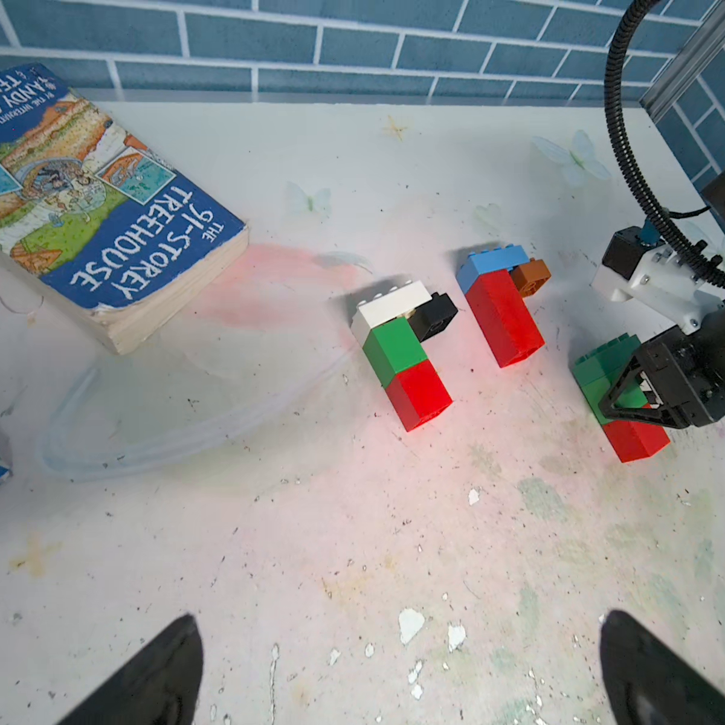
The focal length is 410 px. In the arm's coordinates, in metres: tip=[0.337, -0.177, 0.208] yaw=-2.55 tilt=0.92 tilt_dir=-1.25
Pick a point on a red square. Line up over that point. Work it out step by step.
Red square: at (420, 396)
Where the gripper would land: (303, 591)
Offset right in the picture ≈ 0.072 m
Offset up in the picture ≈ 0.125 m
Picture right, in the arm's axes = (cos(yaw), sin(yaw)) = (cos(-2.55), sin(-2.55)) = (-0.830, -0.558)
Picture up, in the arm's axes = (-sin(yaw), cos(yaw)) = (0.558, -0.830)
Move = offset right × picture right + offset up × picture up = 0.072 × (-0.830, -0.558) + 0.125 × (0.558, -0.830) = (0.010, -0.144) m
Target = tip + move = (0.337, -0.177) + (0.010, -0.144) = (0.347, -0.321) m
Distance to move = √(0.010² + (-0.144)²) = 0.144 m
Already lined up (within 0.02 m)? 0.144 ≥ 0.02, so no
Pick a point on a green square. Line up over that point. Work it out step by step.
Green square: at (391, 348)
Where the gripper would land: (303, 591)
Offset right in the picture ≈ 0.049 m
Offset up in the picture ≈ 0.159 m
Picture right, in the arm's axes = (cos(yaw), sin(yaw)) = (cos(-2.55), sin(-2.55)) = (-0.830, -0.558)
Picture up, in the arm's axes = (-sin(yaw), cos(yaw)) = (0.558, -0.830)
Move = offset right × picture right + offset up × picture up = 0.049 × (-0.830, -0.558) + 0.159 × (0.558, -0.830) = (0.048, -0.159) m
Target = tip + move = (0.337, -0.177) + (0.048, -0.159) = (0.385, -0.336) m
Distance to move = √(0.048² + (-0.159)²) = 0.166 m
Already lined up (within 0.02 m)? 0.166 ≥ 0.02, so no
